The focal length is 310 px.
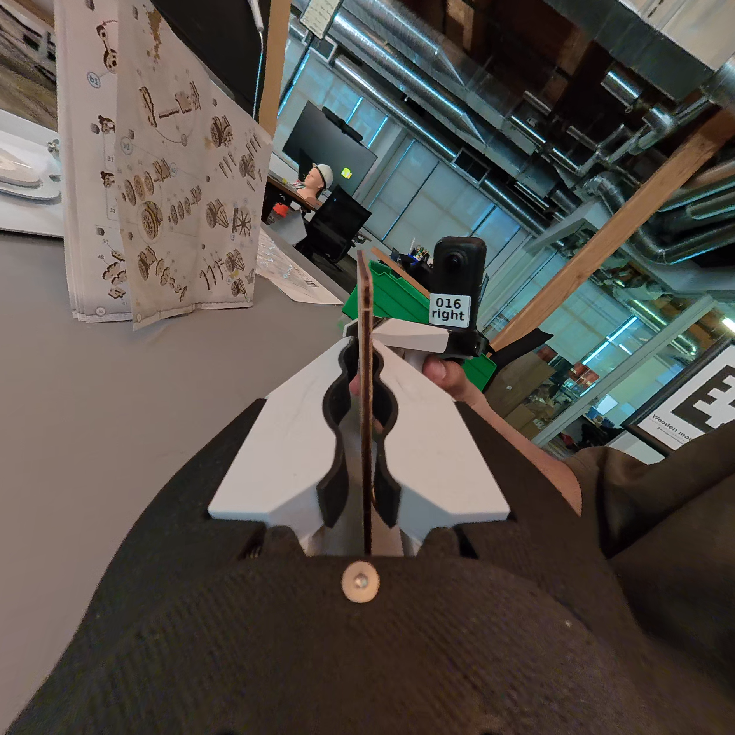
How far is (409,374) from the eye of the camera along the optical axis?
10.7cm

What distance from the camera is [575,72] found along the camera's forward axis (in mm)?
3049

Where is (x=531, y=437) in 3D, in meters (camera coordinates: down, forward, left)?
(0.940, 4.195, -2.205)

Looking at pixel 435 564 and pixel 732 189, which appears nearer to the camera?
pixel 435 564

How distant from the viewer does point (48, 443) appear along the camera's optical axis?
4.97 inches

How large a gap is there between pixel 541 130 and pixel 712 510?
16.359 ft

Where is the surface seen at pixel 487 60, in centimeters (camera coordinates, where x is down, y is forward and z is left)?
(-372.5, 384.2, -146.6)

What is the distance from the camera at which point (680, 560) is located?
0.807 feet

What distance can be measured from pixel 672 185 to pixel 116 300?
3.42 meters

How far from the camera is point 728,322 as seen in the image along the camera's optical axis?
3.37 metres

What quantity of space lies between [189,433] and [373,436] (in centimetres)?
15.8

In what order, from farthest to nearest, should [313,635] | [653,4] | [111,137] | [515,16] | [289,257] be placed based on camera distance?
[515,16]
[653,4]
[289,257]
[111,137]
[313,635]

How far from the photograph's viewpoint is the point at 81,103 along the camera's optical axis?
6.13 inches

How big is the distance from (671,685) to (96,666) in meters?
0.33

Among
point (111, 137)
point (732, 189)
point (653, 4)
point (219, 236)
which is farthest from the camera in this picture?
point (732, 189)

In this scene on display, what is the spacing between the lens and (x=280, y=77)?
31.7 centimetres

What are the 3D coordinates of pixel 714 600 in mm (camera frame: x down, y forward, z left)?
(162, 217, -240)

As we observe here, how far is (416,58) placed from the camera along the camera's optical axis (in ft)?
13.32

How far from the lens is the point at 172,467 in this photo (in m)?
0.15

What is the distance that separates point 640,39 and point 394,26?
3348mm

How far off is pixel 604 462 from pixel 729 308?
14.715 feet

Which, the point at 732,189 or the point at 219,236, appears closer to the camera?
the point at 219,236
